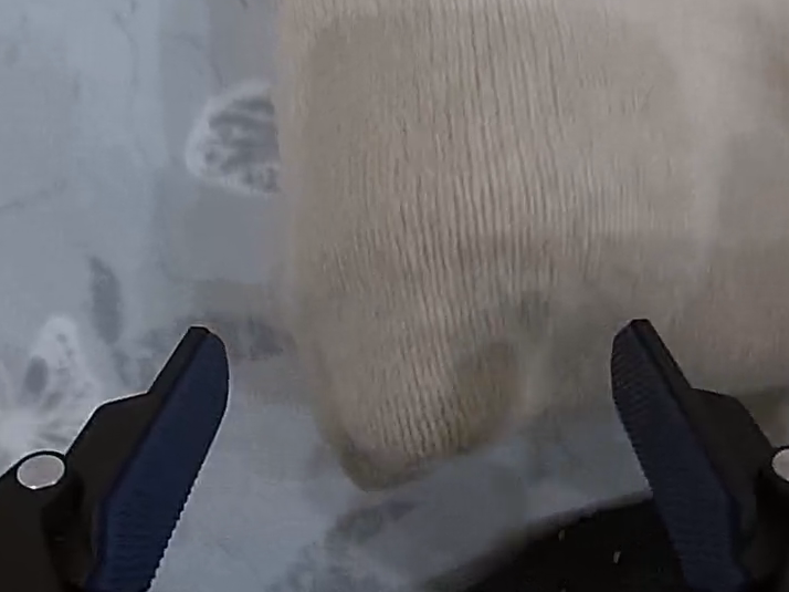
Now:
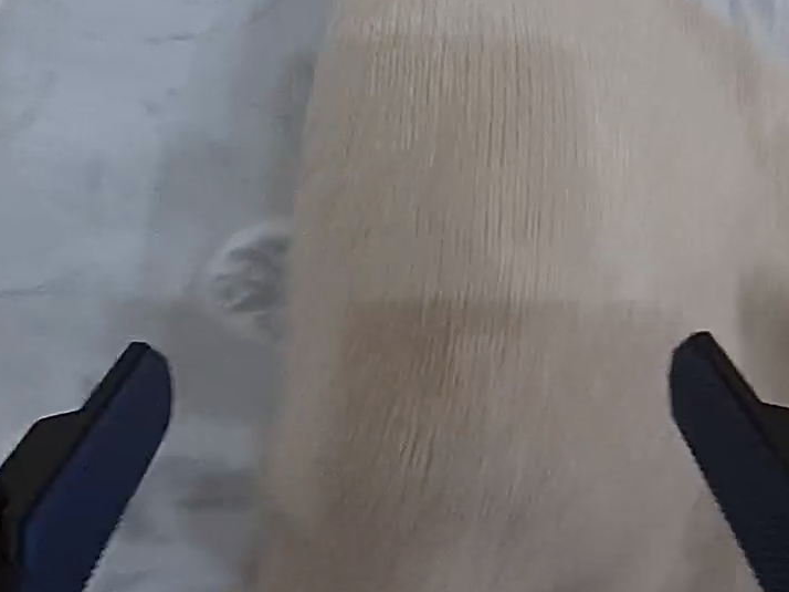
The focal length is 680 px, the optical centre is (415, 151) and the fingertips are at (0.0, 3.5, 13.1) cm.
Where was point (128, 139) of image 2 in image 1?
[101, 49]
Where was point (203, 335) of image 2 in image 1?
[199, 198]
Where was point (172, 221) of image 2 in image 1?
[153, 107]
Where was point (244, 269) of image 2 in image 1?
[224, 131]
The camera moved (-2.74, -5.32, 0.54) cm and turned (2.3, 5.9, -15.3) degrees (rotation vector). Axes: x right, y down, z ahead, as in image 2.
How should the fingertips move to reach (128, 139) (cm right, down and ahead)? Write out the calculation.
Same point in image 1: (101, 49)
Lens distortion: too large to triangulate
Depth by eye ≈ 19.8 cm
Right of the camera ≈ -8.9 cm
Down from the camera ≈ -0.3 cm
From the fingertips = (right, down, depth) - fingertips = (-8.9, -0.3, 19.8) - (0.0, 3.5, 13.1) = (-8.9, -3.8, 6.7) cm
Would the fingertips close on that exact spot? no
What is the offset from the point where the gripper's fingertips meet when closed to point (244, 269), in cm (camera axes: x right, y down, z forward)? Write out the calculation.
Same point in image 1: (224, 131)
Lens distortion: small
With the camera's turn undone = (224, 131) rotated by (-2.3, -5.9, 15.3) degrees = (156, 97)
Parallax in y = 97 - 269 = -172 px
Pixels from centre = 97 - 151 = -54 px
Depth = (focal length × move down - pixels from centre × move ahead) / parallax = (680 × (-5.32) - (-54) × 0.54) / (-172) = (-3617.6 - (-29.16)) / (-172) = -3588.44 / (-172) = 20.9 cm
Right of the camera ≈ -5.4 cm
Down from the camera ≈ 3.8 cm
From the fingertips = (right, down, depth) - fingertips = (-5.4, 3.8, 20.9) - (0.0, 3.5, 13.1) = (-5.4, 0.3, 7.8) cm
Would the fingertips close on that exact spot? no
